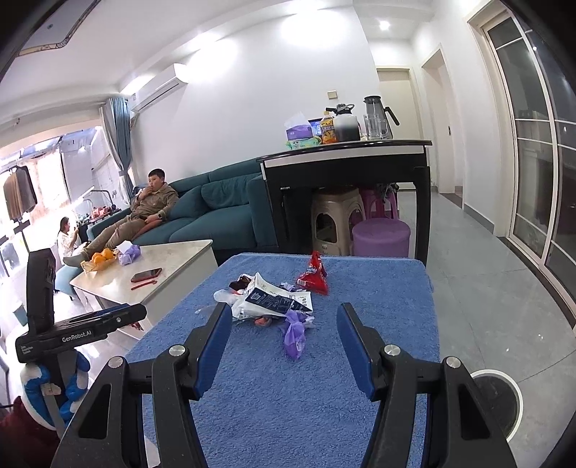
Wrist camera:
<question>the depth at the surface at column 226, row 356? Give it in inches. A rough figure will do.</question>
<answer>14 in</answer>
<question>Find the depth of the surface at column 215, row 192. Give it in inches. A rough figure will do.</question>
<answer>74 in</answer>
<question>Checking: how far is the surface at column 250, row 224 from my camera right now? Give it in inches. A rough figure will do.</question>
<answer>54 in</answer>
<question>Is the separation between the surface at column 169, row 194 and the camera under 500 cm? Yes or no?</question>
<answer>Yes</answer>
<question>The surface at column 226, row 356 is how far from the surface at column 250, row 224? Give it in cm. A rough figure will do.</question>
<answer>108 cm</answer>
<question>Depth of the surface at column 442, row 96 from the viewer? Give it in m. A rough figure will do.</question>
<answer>1.95 m</answer>
